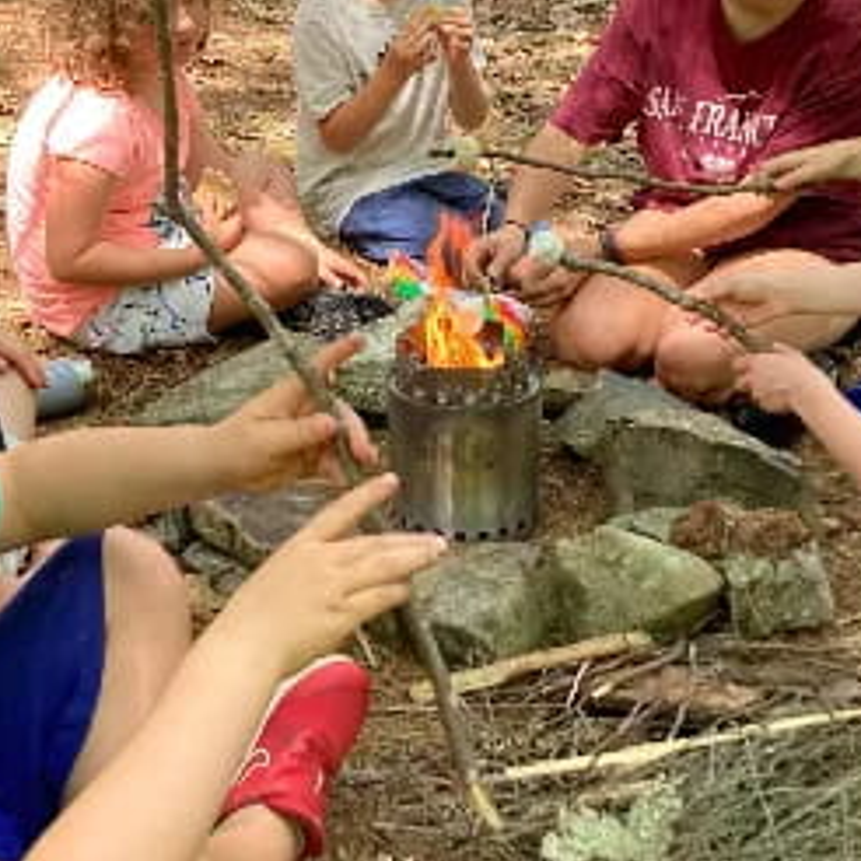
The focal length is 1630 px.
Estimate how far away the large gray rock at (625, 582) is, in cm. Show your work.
Opposite edges: (554, 582), (724, 582)
True span ≈ 31.9 cm
Span in pixels = 724 - 554 = 170 px
Distance from the camera = focal length * true span / span in pixels = 1630 * 31.9 / 170 = 305.9 cm
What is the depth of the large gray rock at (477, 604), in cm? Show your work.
Opposite edges: (417, 597), (552, 597)
True span ≈ 25.5 cm
Span in pixels = 552 - 417 = 135 px
Distance from the camera = focal length * true span / span in pixels = 1630 * 25.5 / 135 = 307.9 cm
